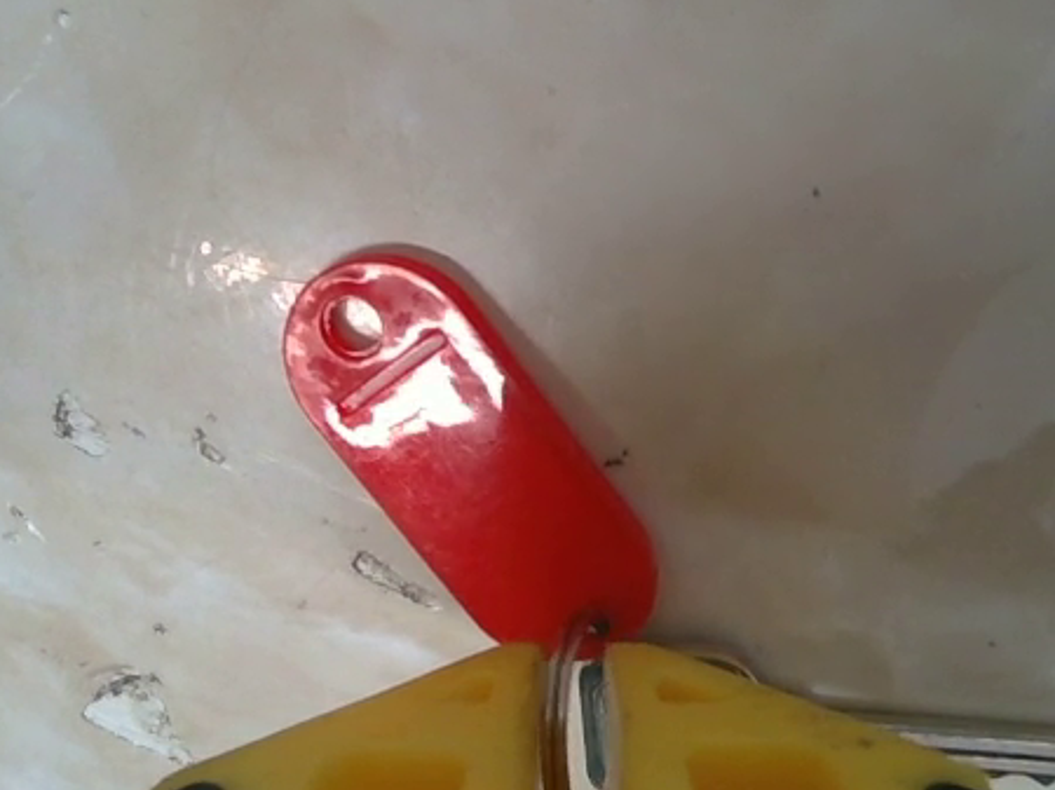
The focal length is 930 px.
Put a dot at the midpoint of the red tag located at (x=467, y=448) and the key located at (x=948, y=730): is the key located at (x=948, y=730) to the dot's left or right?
Right
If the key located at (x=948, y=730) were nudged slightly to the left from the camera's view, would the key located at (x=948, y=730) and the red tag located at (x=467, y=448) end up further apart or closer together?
Closer together
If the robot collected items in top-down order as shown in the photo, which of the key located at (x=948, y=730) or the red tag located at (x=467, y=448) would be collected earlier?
The red tag
